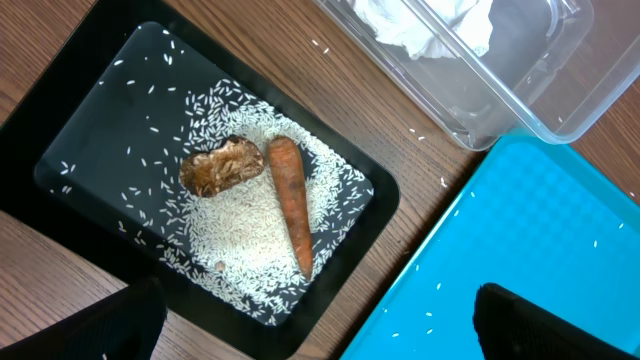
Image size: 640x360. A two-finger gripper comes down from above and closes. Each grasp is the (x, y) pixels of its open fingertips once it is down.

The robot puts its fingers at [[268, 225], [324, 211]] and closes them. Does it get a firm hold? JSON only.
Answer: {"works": true}

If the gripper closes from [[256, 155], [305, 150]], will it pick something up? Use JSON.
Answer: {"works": false, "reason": "off_balance"}

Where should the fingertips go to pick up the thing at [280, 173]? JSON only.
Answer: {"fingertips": [[270, 213], [318, 205]]}

